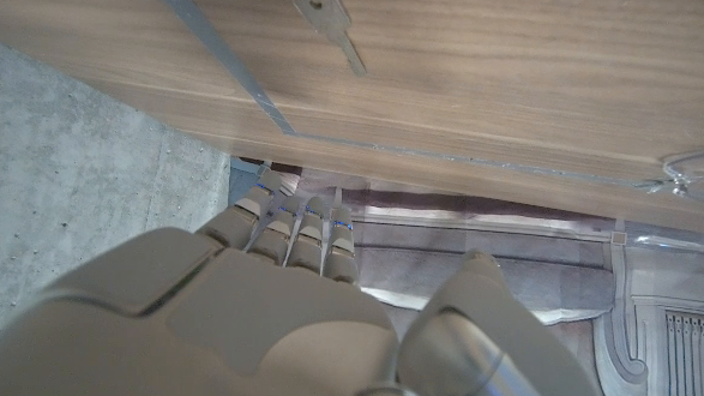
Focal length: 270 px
How far back from the lens is the key near column 328, row 25 in cm? Answer: 14.4 cm
How far back from the lens is point column 464, row 141 in cm? Answer: 27.6 cm
How far back from the lens is point column 554, row 53 in cm? Answer: 13.5 cm
